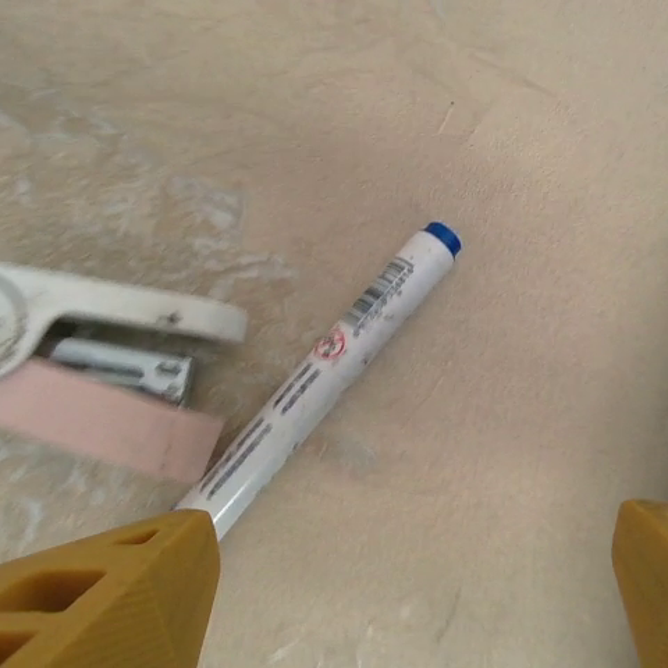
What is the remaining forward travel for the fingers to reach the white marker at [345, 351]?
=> 5.5cm forward.
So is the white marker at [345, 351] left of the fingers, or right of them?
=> Left for the white marker at [345, 351].
